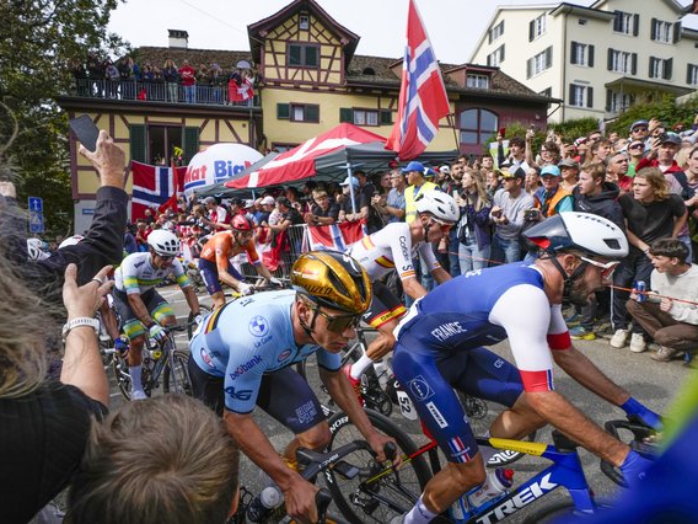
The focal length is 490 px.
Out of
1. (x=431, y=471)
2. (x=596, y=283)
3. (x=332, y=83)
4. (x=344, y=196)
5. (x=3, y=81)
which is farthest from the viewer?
(x=332, y=83)

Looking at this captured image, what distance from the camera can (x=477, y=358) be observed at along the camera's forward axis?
3.05m

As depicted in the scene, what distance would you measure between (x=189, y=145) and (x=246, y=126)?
3.22 meters

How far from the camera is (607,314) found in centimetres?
706

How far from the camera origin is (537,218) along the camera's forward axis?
6.90 metres

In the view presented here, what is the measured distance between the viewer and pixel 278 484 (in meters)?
2.17

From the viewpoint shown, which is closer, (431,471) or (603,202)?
(431,471)

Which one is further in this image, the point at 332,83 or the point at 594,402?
the point at 332,83

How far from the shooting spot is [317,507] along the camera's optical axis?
209 cm

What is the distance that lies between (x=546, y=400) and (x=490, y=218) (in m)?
5.83

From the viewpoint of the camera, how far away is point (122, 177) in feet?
6.58

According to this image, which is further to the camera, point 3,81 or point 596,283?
point 3,81

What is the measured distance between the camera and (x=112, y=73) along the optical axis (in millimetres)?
24342

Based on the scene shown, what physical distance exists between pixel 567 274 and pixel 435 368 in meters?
0.86

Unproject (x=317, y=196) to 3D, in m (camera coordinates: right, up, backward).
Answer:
(-0.68, 1.42, -10.44)

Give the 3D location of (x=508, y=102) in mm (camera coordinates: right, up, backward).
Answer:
(10126, 10136, -30929)

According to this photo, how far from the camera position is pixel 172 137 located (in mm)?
27132

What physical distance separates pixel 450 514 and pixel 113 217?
224 centimetres

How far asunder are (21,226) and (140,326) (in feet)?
13.4

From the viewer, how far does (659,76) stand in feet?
133

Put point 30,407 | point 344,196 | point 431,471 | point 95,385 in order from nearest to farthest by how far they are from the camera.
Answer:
point 30,407 < point 95,385 < point 431,471 < point 344,196

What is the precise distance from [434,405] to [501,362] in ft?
2.33

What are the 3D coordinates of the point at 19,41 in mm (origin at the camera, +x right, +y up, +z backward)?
(-13240, 8853, -19415)
